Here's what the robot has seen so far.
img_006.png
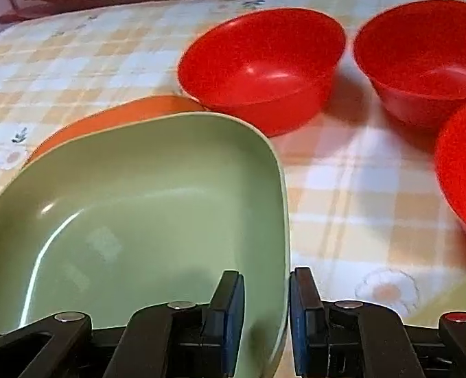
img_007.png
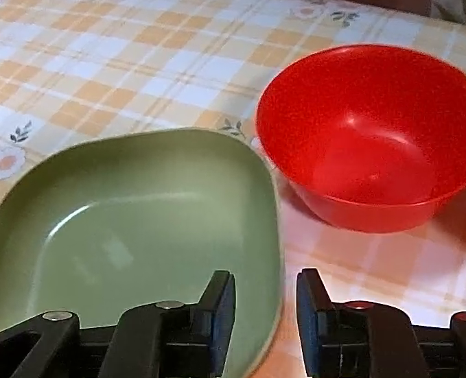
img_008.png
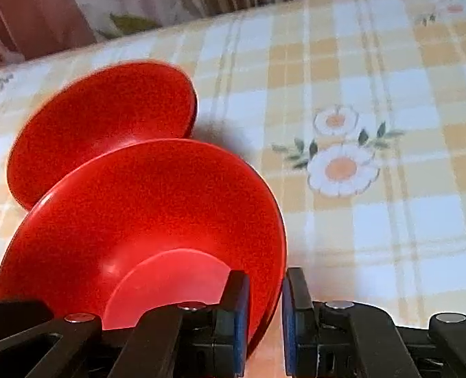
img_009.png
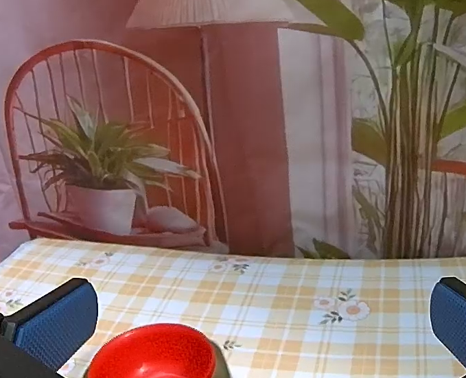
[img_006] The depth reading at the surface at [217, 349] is 95 millimetres.
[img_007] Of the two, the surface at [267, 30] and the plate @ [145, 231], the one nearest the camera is the plate @ [145, 231].
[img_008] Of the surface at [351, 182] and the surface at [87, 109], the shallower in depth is the surface at [351, 182].
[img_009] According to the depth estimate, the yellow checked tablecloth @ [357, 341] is 544 millimetres from the camera.
